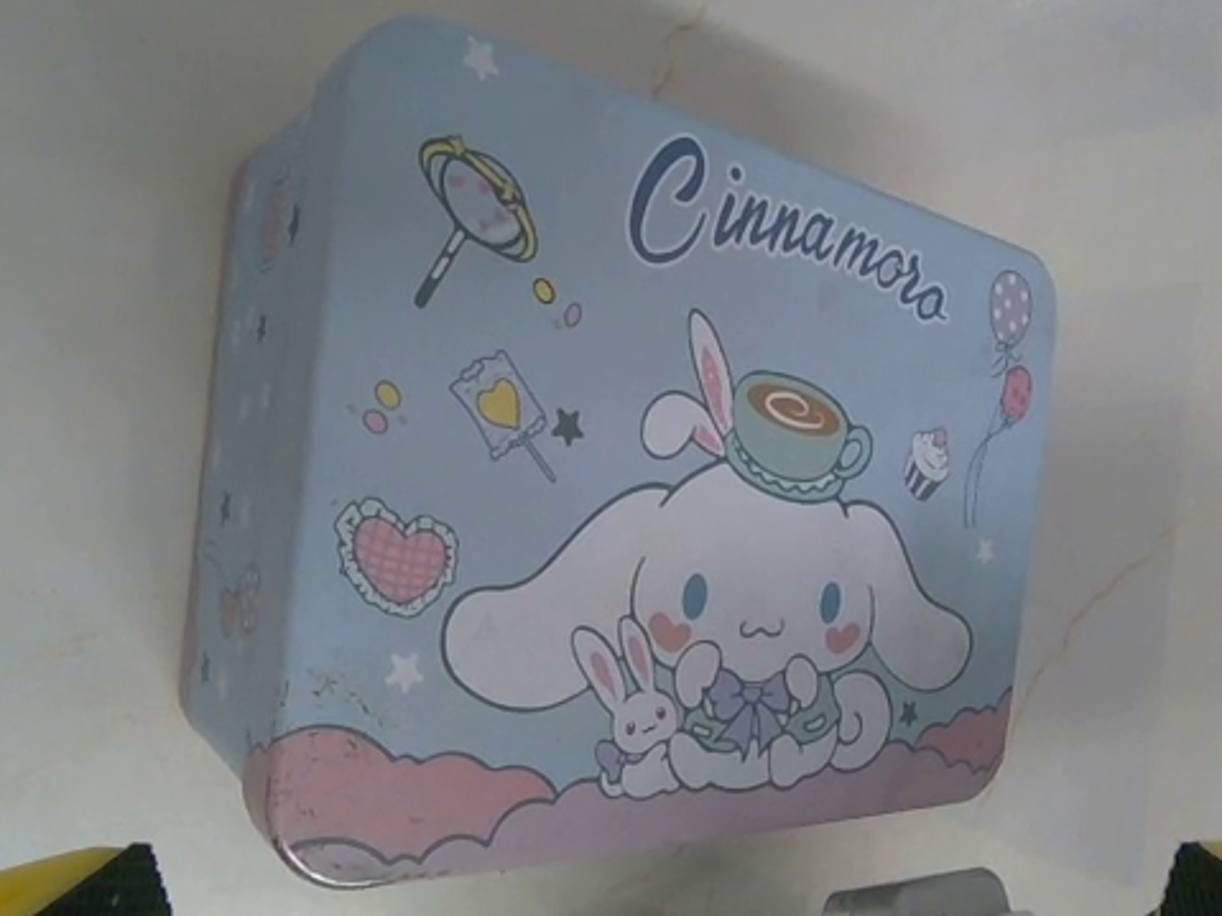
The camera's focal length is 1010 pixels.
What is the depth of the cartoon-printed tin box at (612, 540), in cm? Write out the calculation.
Physical span ≈ 12.6 cm
Opposite edges: (579, 850), (660, 109)
Span in the image = √((660 - 579)² + (850 - 109)²) = 745 px
Distance from the camera = focal length × physical span / span in the image = 1010 × 12.6 / 745 = 17.1 cm
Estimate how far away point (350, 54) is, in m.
0.141
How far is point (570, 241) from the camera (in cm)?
16.0
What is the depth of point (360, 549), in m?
0.145
